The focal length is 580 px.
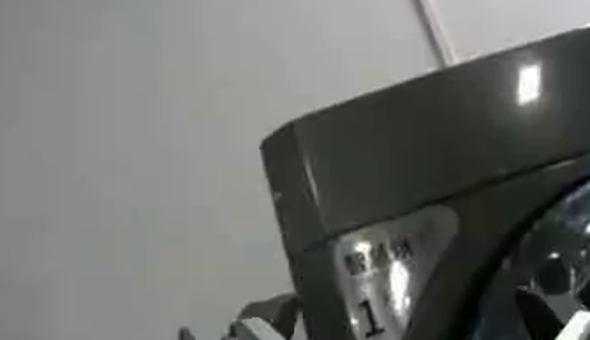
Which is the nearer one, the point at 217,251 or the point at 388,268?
the point at 388,268

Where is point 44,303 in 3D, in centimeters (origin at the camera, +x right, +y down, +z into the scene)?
(-54.4, 29.6, 137.7)

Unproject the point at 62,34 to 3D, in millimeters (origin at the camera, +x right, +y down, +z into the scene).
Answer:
(-607, -360, 1639)

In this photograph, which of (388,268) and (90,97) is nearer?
(388,268)

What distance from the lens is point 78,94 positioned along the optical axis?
1566 millimetres

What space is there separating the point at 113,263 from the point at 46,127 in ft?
1.330

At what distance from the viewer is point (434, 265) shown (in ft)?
1.631

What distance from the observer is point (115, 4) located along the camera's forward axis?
1.655m

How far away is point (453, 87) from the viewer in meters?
0.550

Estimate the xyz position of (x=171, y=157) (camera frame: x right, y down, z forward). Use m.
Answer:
(-0.292, -0.030, 1.470)

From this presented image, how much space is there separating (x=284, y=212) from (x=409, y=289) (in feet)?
0.483

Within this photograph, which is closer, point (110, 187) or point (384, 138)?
point (384, 138)

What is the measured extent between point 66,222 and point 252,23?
676mm

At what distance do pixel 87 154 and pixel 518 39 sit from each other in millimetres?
1136

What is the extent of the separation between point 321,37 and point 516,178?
3.624ft

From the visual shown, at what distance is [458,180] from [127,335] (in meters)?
1.016

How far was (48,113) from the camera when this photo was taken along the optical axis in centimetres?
155.7

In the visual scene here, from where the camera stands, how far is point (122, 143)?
150.0 cm

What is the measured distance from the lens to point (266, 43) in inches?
61.25

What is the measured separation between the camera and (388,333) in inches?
19.26

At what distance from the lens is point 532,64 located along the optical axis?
54.7 centimetres
